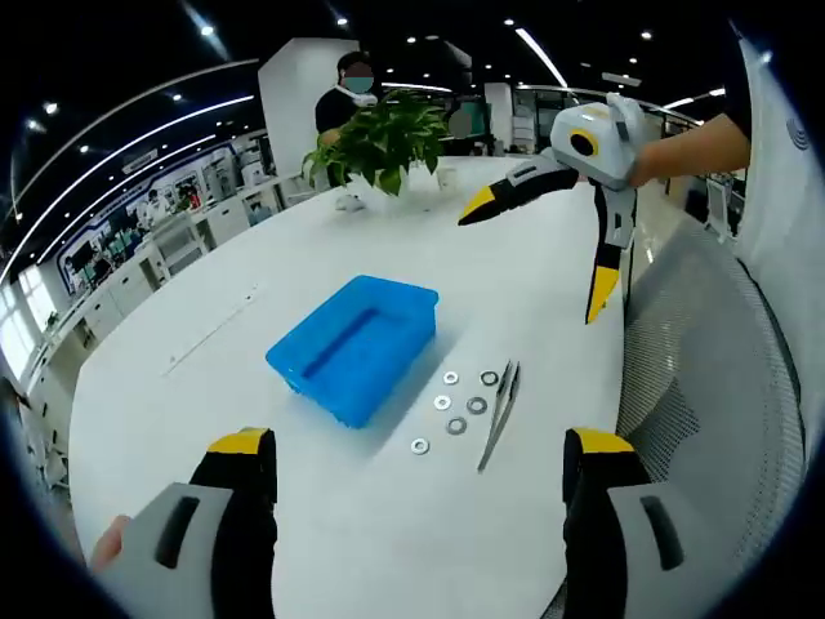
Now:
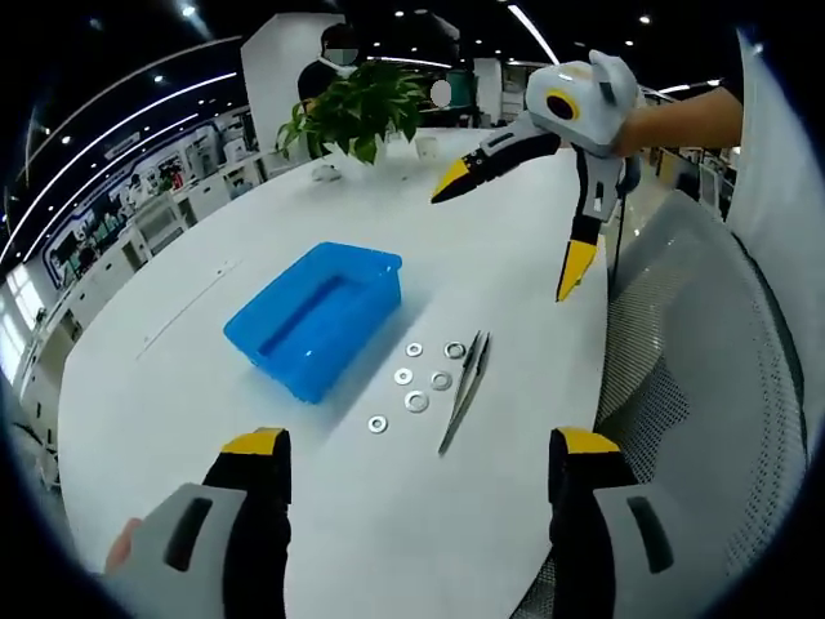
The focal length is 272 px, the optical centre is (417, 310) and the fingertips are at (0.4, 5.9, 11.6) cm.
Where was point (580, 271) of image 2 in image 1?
[605, 294]
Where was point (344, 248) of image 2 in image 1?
[383, 282]
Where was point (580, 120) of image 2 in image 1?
[599, 156]
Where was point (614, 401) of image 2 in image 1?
[631, 421]
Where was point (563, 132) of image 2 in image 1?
[583, 167]
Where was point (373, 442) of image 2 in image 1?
[415, 463]
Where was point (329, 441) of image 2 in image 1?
[374, 461]
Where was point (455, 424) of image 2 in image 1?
[491, 444]
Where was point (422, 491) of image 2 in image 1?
[461, 506]
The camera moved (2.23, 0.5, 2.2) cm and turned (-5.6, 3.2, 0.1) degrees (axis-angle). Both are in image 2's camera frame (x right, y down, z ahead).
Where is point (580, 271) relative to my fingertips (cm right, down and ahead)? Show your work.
In image 1: (605, 294)
Lens distortion: too large to triangulate
Depth by eye ≈ 17.1 cm
Right of the camera ≈ 11.9 cm
Down from the camera ≈ -2.9 cm
From the fingertips = (right, down, depth) - fingertips = (11.9, -2.9, 17.1) - (0.4, 5.9, 11.6) = (11.5, -8.8, 5.5) cm
Between the fingers? no
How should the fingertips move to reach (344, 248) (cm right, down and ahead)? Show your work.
In image 1: (383, 282)
Lens distortion: too large to triangulate
Depth by eye ≈ 30.7 cm
Right of the camera ≈ -8.5 cm
Down from the camera ≈ -7.4 cm
From the fingertips = (right, down, depth) - fingertips = (-8.5, -7.4, 30.7) - (0.4, 5.9, 11.6) = (-8.9, -13.3, 19.1) cm
Between the fingers? no
